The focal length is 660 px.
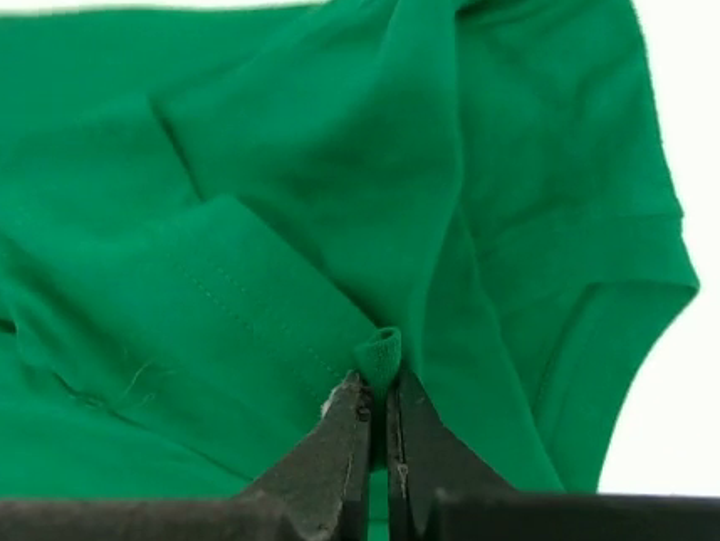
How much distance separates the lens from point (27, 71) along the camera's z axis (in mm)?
237

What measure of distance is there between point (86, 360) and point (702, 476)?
204 mm

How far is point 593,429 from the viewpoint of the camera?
0.21 metres

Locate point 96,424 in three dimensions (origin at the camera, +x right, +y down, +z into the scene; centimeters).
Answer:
(-8.9, 5.2, 22.4)

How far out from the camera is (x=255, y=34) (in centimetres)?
21.7

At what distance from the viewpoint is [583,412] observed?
20.9cm

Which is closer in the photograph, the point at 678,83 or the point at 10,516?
the point at 10,516

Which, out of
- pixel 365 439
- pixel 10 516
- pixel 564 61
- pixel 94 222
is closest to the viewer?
pixel 10 516

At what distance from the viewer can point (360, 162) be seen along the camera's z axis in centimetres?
19.5

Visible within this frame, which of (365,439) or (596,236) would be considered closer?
(365,439)

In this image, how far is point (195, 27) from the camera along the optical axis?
22.3 centimetres

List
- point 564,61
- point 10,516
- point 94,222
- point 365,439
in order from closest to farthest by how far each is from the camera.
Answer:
point 10,516 → point 365,439 → point 564,61 → point 94,222

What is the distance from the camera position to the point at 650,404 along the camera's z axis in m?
0.21

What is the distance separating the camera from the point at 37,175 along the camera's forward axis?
228 mm

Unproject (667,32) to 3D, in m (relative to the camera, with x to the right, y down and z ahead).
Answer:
(0.091, -0.070, 0.192)

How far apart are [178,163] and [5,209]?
6.4 centimetres

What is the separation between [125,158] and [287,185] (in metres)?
0.06

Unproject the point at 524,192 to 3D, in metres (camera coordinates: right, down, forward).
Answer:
(0.050, -0.024, 0.198)

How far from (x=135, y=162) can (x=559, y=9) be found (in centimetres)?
14.1

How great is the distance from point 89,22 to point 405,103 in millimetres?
124

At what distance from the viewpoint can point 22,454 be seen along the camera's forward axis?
231 mm

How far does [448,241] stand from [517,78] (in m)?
0.05

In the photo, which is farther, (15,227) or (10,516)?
(15,227)
